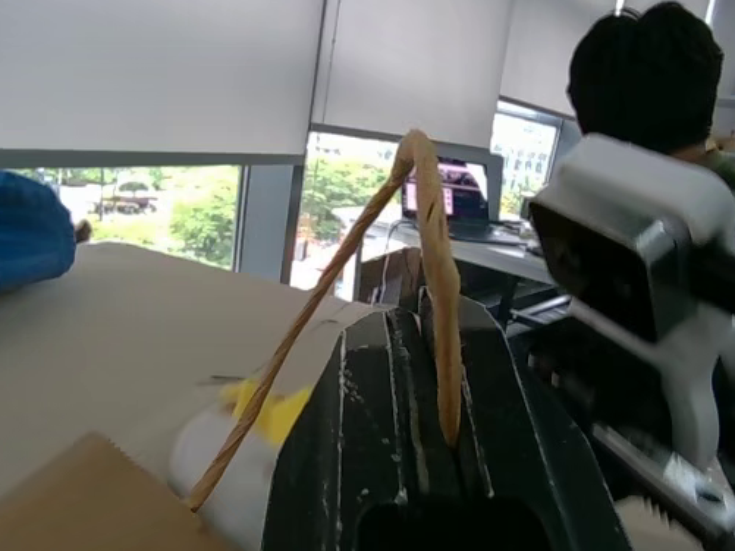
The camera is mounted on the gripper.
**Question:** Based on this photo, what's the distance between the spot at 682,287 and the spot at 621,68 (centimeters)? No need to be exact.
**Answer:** ~84 cm

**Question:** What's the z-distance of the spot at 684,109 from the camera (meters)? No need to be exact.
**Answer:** ~0.86 m

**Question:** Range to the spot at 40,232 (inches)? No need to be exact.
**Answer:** ~24 in

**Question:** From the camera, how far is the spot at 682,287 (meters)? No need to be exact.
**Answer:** ~0.15 m

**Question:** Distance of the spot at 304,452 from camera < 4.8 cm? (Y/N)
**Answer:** N

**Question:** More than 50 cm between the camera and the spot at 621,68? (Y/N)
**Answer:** Y

